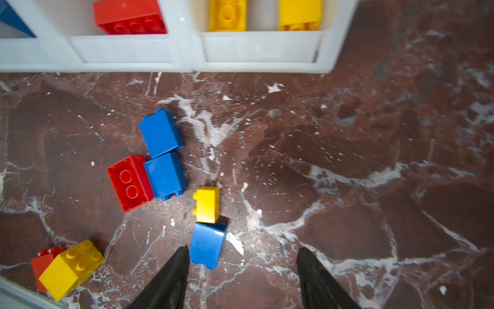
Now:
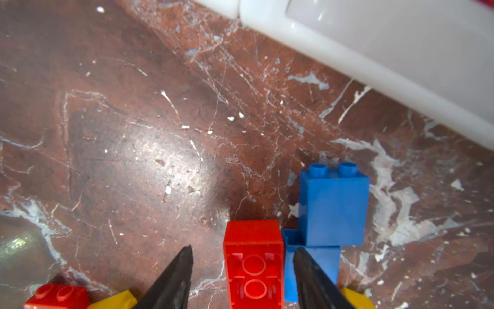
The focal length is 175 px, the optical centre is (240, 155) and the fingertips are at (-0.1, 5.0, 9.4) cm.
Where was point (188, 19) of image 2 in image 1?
[80, 81]
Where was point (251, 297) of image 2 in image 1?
[131, 198]
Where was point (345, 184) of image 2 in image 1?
[154, 117]
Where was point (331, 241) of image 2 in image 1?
[162, 150]
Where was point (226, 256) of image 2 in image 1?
[110, 175]
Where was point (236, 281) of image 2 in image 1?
[120, 190]
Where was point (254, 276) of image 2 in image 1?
[128, 183]
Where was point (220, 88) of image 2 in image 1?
[100, 102]
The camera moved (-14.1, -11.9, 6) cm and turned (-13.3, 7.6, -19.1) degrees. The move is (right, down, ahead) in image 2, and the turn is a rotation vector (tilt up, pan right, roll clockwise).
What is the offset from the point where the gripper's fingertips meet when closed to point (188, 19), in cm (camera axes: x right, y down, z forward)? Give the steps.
Same point in image 1: (80, 81)
Lens distortion: small
Without the rotation = (80, 81) rotated by (13.3, -7.6, 19.1) degrees = (46, -66)
Parallax in x = 46 - 188 = -142 px
Pixels from centre = 46 - 240 = -194 px
Depth = (focal length · move right - pixels from centre · move ahead) / parallax = (175 · (-14.1) - (-194) · 6) / (-142) = (-2467.5 - (-1164)) / (-142) = -1303.5 / (-142) = 9.2 cm
Right of the camera ≈ -2.8 cm
Down from the camera ≈ -6.7 cm
Offset = (right, down, depth) - fingertips = (-2.8, -6.7, 9.2) - (-0.1, 5.0, 9.4) = (-2.7, -11.7, -0.2) cm
Between the fingers? no
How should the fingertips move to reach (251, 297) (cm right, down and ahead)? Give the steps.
Same point in image 1: (131, 198)
Lens distortion: small
Without the rotation = (131, 198) rotated by (13.3, -7.6, 19.1) degrees = (95, 114)
Parallax in y = 114 - 297 = -183 px
Pixels from centre = 114 - 155 = -41 px
Depth = (focal length · move down - pixels from centre · move ahead) / parallax = (175 · (-11.9) - (-41) · 6) / (-183) = (-2082.5 - (-246)) / (-183) = -1836.5 / (-183) = 10.0 cm
Right of the camera ≈ 0.6 cm
Down from the camera ≈ 7.7 cm
Offset = (right, down, depth) - fingertips = (0.6, 7.7, 10.0) - (-0.1, 5.0, 9.4) = (0.7, 2.7, 0.6) cm
Between the fingers? no
